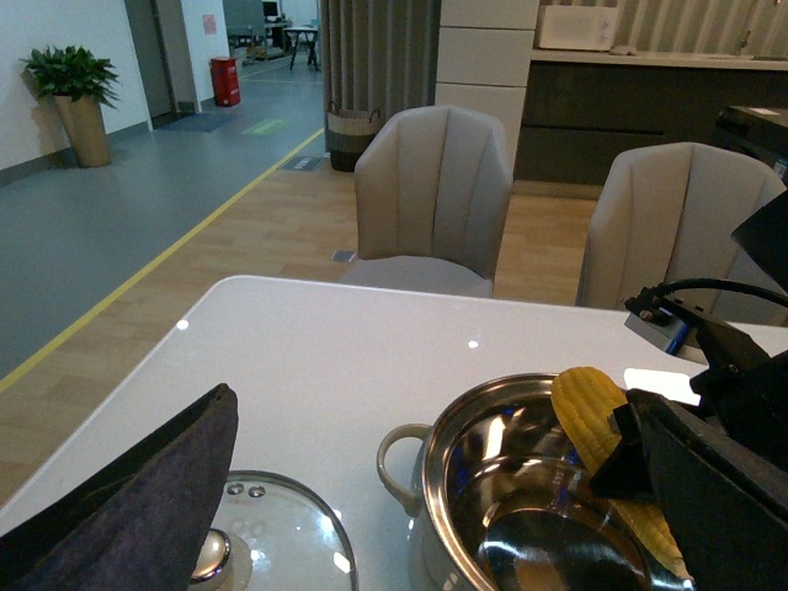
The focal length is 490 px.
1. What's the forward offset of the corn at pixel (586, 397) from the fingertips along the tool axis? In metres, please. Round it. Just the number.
0.16
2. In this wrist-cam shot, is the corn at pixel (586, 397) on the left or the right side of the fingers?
right
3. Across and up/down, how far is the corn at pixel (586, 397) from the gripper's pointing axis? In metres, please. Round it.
right by 0.11, down by 0.14
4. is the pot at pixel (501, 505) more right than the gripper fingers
yep
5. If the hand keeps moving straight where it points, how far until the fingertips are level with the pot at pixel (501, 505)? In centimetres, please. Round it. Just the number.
21
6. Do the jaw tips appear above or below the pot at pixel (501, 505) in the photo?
above
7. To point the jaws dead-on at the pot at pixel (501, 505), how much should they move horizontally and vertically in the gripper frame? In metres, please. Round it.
right by 0.09, down by 0.30
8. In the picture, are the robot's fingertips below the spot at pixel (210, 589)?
nope
